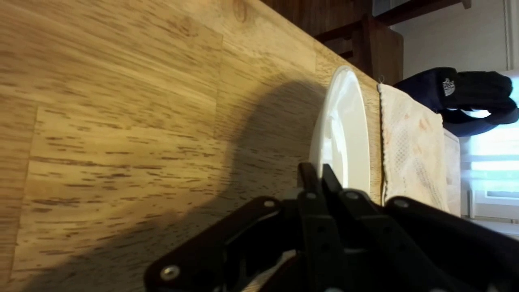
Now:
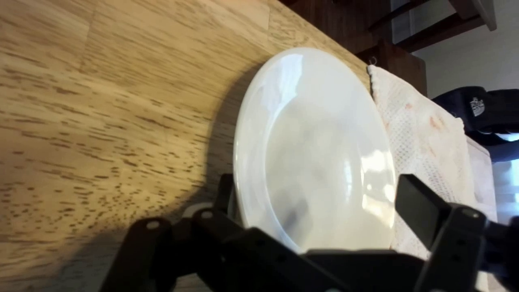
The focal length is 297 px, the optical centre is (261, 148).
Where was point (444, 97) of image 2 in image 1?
[420, 76]
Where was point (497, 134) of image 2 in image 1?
[462, 111]
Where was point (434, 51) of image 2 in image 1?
[411, 24]
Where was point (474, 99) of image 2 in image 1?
[446, 79]
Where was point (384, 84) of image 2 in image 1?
[390, 100]
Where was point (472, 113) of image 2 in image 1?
[443, 93]
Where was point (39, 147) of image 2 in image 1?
[198, 197]
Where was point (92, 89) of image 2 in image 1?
[220, 149]
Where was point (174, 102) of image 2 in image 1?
[263, 148]
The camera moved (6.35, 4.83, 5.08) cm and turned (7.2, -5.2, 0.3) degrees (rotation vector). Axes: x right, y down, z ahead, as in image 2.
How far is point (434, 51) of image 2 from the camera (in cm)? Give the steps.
In image 1: (411, 24)
Lens distortion: small
Corrected for the turn = (411, 24) rotated by (-7.2, 5.2, -0.3) degrees = (438, 60)
Parallax in y = 60 - 51 = 9 px, too small to triangulate
Depth by eye ≈ 207.5 cm
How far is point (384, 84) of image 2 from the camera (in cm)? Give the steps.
In image 1: (390, 100)
Lens distortion: small
Corrected for the turn = (390, 100) rotated by (-7.2, 5.2, -0.3) degrees = (421, 136)
Parallax in y = 136 - 84 = 52 px
Pixels from centre = 136 - 148 = -12 px
Depth = (focal length · move down - pixels from centre · move ahead) / parallax = (297 · 4.83 - (-12) · 5.08) / 52 = (1434.51 - (-60.96)) / 52 = 1495.47 / 52 = 28.8 cm
